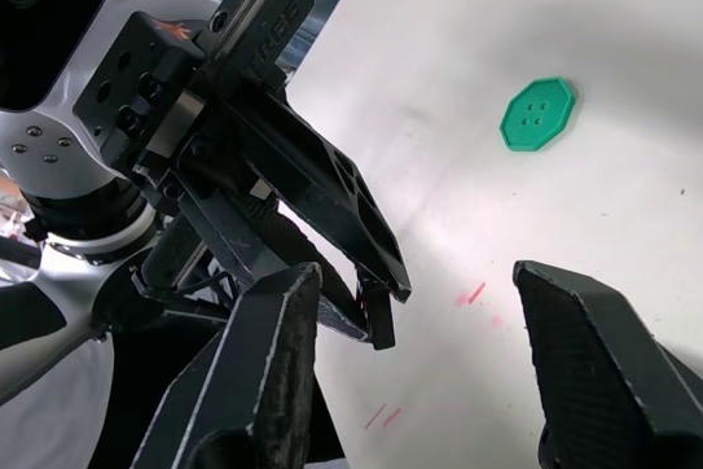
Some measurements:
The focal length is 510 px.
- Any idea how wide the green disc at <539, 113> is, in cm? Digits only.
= 4.4
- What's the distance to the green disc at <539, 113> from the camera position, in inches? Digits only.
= 11.1
